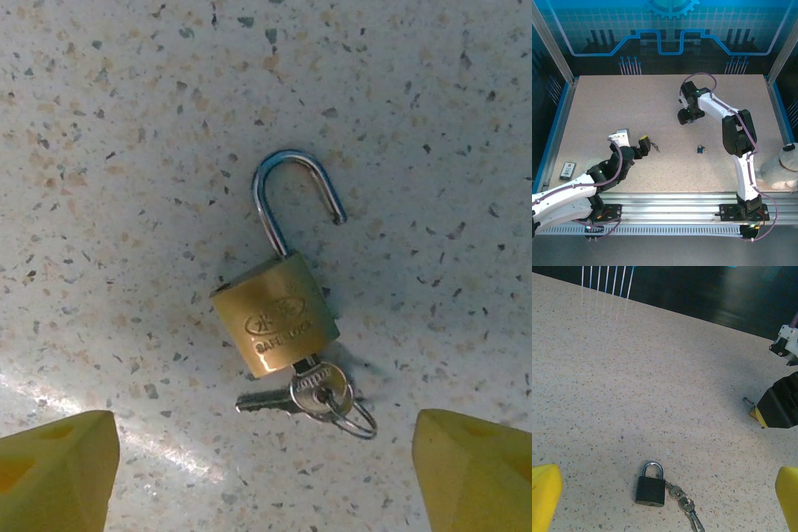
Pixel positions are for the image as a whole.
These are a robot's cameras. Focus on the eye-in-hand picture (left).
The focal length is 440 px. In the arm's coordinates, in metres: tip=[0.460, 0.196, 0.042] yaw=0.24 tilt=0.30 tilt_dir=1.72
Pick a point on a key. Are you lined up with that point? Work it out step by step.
Key: at (323, 388)
Going straight down, the gripper lands at: (261, 379)
Error right in the image ≈ 0.016 m
Error up in the image ≈ -0.001 m
Image right, in the arm's axes = (cos(yaw), sin(yaw)) = (cos(0.24), sin(0.24)) = (0.971, 0.238)
Image up, in the arm's axes = (-sin(yaw), cos(yaw)) = (-0.238, 0.971)
Move = error right · image right + error up · image up = 0.016 · (0.971, 0.238) + (-0.001) · (-0.238, 0.971) = (0.016, 0.003) m
Target = tip + move = (0.460, 0.196) + (0.016, 0.003) = (0.476, 0.199) m
Distance to move = √(0.016² + 0.003²) = 0.016 m
Lined up (within 0.02 m)? 0.016 < 0.02, so yes
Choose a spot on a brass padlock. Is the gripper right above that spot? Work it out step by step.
Brass padlock: at (274, 316)
Going straight down, the gripper lands at: (261, 379)
Error right in the image ≈ 0.002 m
Error up in the image ≈ 0.022 m
Image right, in the arm's axes = (cos(yaw), sin(yaw)) = (cos(0.24), sin(0.24)) = (0.971, 0.238)
Image up, in the arm's axes = (-sin(yaw), cos(yaw)) = (-0.238, 0.971)
Move = error right · image right + error up · image up = 0.002 · (0.971, 0.238) + 0.022 · (-0.238, 0.971) = (-0.003, 0.022) m
Target = tip + move = (0.460, 0.196) + (-0.003, 0.022) = (0.457, 0.218) m
Distance to move = √((-0.003)² + 0.022²) = 0.022 m
Lined up (within 0.02 m)? 0.022 ≥ 0.02, so no
